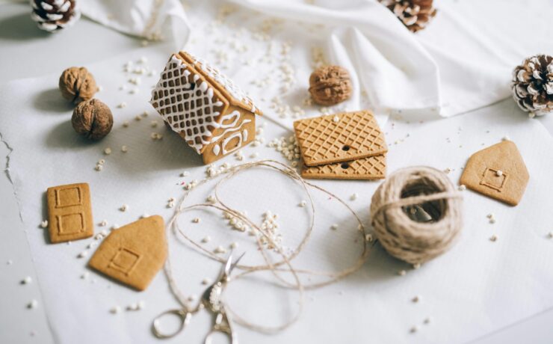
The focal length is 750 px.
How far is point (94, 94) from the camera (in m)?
0.726
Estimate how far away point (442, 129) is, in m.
0.716
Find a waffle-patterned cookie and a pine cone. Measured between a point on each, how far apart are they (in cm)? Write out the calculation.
Waffle-patterned cookie: pixel (339, 137), depth ≈ 68.5 cm
Pine cone: pixel (534, 84), depth ≈ 69.8 cm
Offset across the image ≈ 18.9 cm
Depth offset = 69.8 - 68.5 = 1.3 cm
Total distance = √(offset across the image² + depth offset²) = √(18.9² + 1.3²) = 18.9 cm
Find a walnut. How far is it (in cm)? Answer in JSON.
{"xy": [329, 85], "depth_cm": 71.5}
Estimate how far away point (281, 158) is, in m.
0.690
